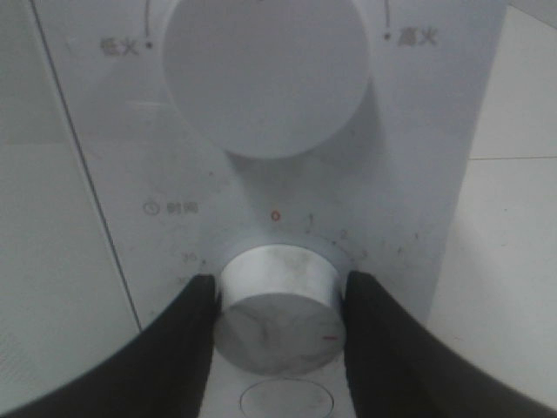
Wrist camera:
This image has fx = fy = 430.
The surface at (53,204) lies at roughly 11.5 centimetres from the camera.
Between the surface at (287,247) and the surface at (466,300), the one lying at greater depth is the surface at (466,300).
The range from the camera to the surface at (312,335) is 11.5 centimetres.
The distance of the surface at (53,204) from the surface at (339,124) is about 8.0 centimetres.
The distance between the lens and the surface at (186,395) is 8.8 centimetres.
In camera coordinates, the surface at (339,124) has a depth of 8.2 centimetres.
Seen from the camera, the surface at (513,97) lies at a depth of 50.8 centimetres.
